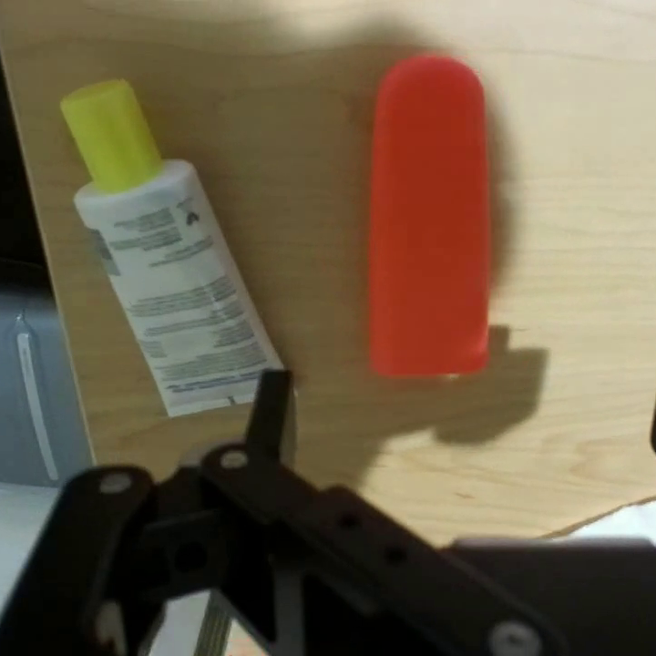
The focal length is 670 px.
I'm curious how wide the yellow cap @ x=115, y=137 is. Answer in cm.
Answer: 2.1 centimeters wide.
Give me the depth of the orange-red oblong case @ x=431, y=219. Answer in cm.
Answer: Depth: 20.2 centimeters.
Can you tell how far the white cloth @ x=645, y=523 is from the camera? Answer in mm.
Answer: 291 millimeters from the camera.
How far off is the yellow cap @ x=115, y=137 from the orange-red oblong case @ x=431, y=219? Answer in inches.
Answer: ~3.8 inches
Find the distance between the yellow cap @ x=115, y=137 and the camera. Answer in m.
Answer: The yellow cap @ x=115, y=137 sits about 0.199 meters away.
